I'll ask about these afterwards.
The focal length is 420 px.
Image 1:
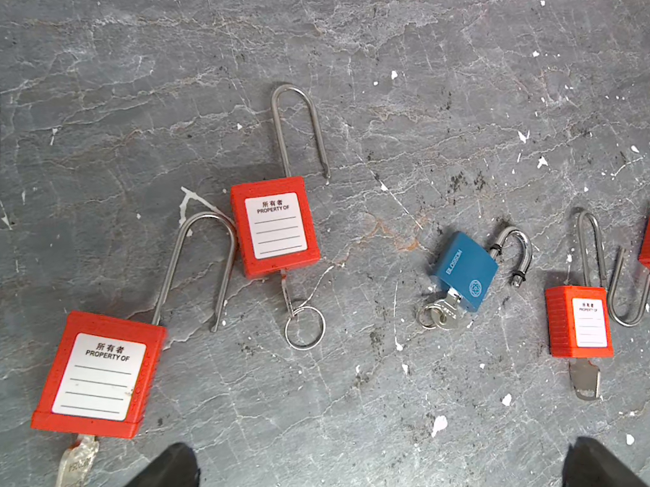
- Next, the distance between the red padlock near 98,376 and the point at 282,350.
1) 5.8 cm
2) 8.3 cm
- 2
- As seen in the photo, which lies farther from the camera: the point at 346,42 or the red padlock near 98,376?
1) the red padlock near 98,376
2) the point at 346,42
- 2
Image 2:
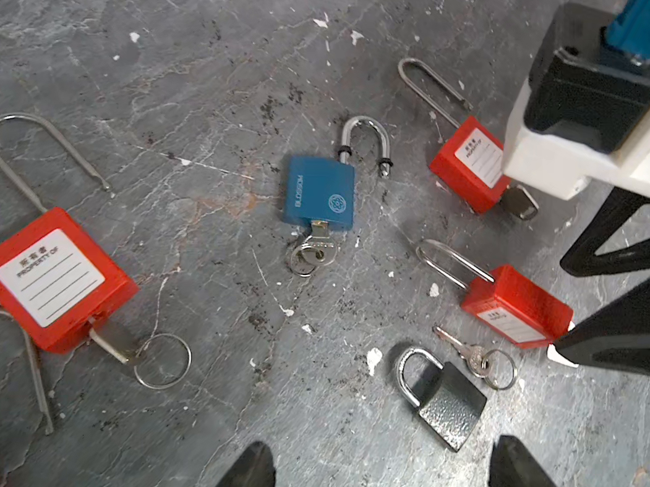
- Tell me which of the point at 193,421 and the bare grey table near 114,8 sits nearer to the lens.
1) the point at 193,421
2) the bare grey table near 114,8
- 1
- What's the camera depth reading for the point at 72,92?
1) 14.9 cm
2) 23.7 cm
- 2
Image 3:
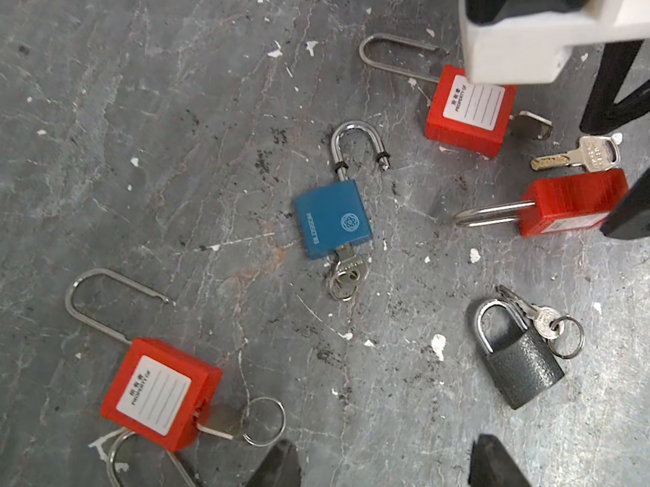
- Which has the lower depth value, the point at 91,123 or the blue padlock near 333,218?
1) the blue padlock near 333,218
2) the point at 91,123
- 1
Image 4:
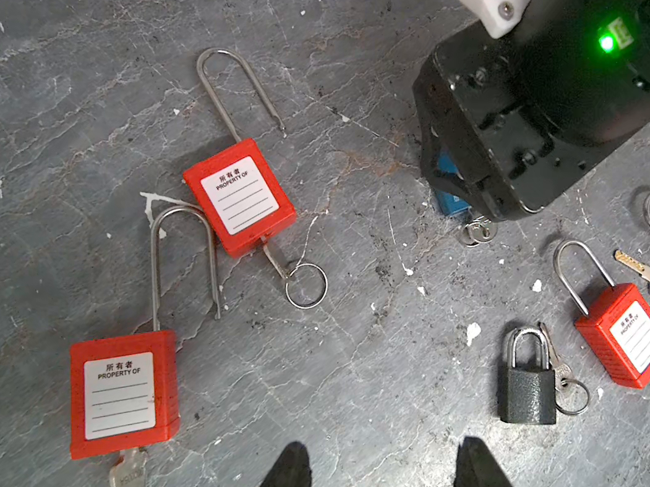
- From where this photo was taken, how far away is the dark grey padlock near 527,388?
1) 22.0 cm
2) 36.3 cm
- 1
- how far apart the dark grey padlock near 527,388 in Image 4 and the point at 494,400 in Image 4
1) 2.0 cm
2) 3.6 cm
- 1
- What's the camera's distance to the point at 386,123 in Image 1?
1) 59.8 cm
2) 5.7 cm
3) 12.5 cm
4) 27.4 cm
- 4
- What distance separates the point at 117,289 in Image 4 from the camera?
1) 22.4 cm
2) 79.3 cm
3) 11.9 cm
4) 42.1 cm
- 1
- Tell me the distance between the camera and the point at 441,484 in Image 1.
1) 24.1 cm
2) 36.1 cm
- 1
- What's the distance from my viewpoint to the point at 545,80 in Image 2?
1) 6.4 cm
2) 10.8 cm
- 2
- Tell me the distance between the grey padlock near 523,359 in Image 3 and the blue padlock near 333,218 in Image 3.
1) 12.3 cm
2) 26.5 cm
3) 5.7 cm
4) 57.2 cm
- 1
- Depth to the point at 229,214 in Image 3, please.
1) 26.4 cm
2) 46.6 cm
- 1
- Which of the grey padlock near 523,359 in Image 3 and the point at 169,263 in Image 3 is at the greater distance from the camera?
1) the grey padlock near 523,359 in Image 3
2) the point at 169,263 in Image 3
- 2
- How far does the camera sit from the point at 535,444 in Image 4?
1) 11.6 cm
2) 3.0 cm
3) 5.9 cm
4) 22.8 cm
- 4
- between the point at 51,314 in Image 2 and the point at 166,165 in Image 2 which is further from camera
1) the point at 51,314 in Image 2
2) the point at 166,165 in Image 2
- 2
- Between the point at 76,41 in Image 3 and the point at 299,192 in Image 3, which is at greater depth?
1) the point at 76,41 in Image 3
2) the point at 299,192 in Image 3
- 1
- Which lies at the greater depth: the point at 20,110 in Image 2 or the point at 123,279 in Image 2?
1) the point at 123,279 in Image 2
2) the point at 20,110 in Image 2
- 2
